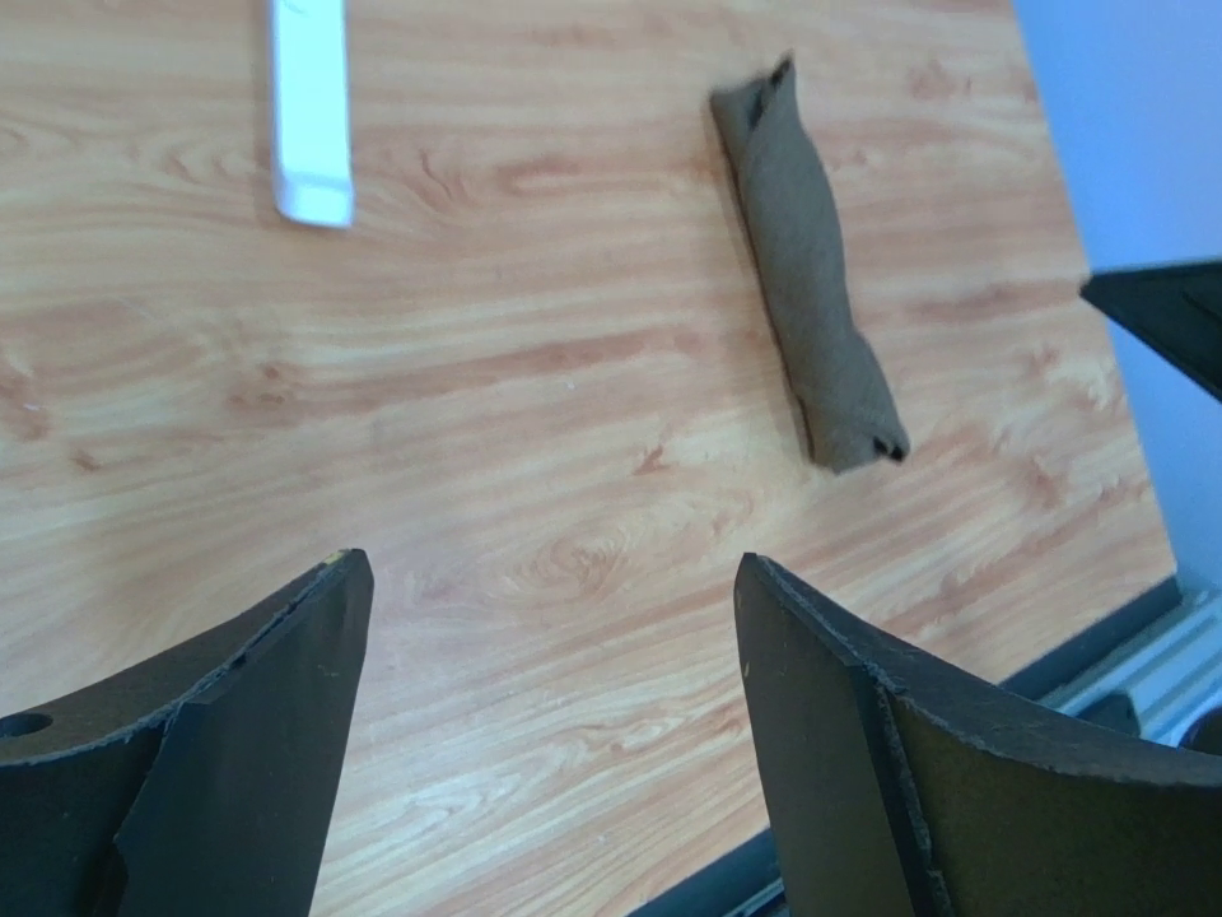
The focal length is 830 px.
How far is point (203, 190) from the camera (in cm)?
34.3
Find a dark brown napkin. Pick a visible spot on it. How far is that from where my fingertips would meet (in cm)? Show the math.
Where the fingertips would meet: at (552, 572), depth ≈ 14.9 cm
Dark brown napkin: at (784, 195), depth ≈ 50.1 cm
Forward = object depth - fingertip depth = 50.1 - 14.9 = 35.2 cm
Right of the fingertips ≈ 14.0 cm
Down from the fingertips ≈ -18.4 cm
Distance = √(forward² + right² + down²) = √(35.2² + 14.0² + (-18.4)²) = 42.1 cm
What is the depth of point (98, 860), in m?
0.061
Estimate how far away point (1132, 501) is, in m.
0.672
